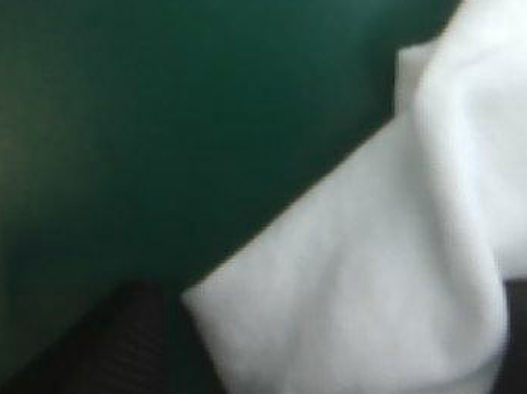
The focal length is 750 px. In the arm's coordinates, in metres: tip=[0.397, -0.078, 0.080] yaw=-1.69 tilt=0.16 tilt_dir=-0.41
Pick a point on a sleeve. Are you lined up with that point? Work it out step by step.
Sleeve: at (364, 373)
Where the gripper would land: (337, 333)
Gap right in the image: about 0.003 m
Gap up in the image: about -0.001 m
Image right, in the arm's axes = (cos(yaw), sin(yaw)) = (cos(-1.69), sin(-1.69)) = (-0.119, -0.993)
Image up, in the arm's axes = (-sin(yaw), cos(yaw)) = (0.993, -0.119)
Move = gap right * image right + gap up * image up = 0.003 * (-0.119, -0.993) + (-0.001) * (0.993, -0.119) = (-0.001, -0.003) m
Target = tip + move = (0.397, -0.078) + (-0.001, -0.003) = (0.396, -0.081) m
Distance to move = sqrt((-0.001)^2 + (-0.003)^2) = 0.003 m
Lined up (within 0.02 m)? 0.003 < 0.02, so yes
